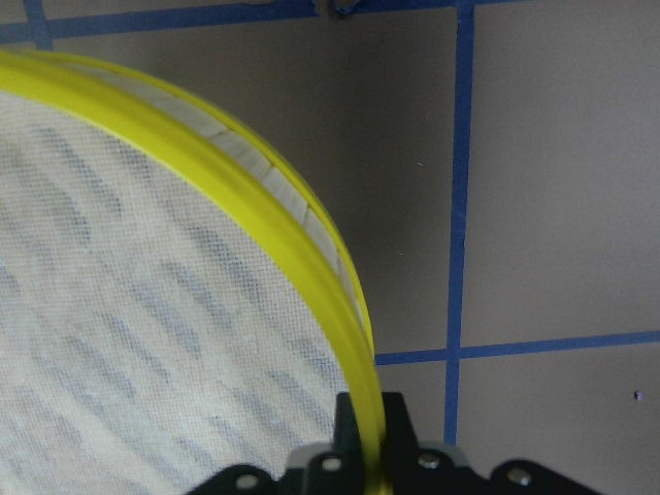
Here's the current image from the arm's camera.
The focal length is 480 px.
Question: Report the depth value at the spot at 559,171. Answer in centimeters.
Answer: 30 centimeters.

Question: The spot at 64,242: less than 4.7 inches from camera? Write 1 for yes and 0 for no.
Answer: 0

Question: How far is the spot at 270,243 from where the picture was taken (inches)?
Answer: 4 inches.

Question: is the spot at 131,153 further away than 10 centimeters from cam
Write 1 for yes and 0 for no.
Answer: 1

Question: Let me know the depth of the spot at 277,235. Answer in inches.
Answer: 4 inches.

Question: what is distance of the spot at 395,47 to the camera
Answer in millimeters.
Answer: 274 millimeters.

